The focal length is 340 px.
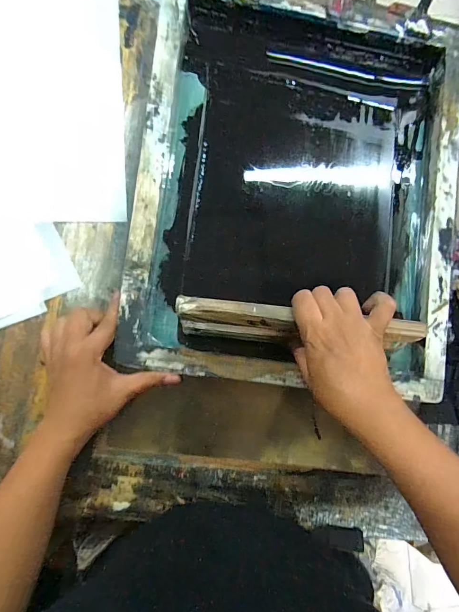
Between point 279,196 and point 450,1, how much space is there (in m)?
1.81

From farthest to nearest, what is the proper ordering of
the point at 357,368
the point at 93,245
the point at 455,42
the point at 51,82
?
the point at 51,82, the point at 455,42, the point at 93,245, the point at 357,368

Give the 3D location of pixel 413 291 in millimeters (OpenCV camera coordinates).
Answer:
(248, -18, 446)

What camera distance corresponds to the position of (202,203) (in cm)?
46.5

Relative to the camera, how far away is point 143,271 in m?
0.41

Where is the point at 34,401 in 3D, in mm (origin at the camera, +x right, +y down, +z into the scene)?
(-230, 116, 404)

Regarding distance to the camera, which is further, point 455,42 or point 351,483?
point 455,42

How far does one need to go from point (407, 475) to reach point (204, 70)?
1.794 ft

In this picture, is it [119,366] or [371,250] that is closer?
[119,366]

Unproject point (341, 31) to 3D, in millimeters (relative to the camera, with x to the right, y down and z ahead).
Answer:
(154, -365, 502)

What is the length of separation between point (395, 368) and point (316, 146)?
0.32 m

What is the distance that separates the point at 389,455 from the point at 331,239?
0.995 ft

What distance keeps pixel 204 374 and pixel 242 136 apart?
0.32 metres

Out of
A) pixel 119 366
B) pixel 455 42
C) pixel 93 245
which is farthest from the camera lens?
pixel 455 42

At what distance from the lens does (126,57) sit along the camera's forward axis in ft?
1.68

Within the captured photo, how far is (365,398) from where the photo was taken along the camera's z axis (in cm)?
29.6

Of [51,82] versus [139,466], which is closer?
[139,466]

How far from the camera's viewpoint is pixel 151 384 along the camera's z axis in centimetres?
39.0

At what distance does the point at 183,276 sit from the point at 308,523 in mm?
354

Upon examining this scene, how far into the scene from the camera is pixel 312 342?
0.32 meters

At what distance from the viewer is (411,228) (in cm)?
46.8

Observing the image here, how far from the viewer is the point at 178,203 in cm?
46.2

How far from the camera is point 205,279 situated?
0.46 meters
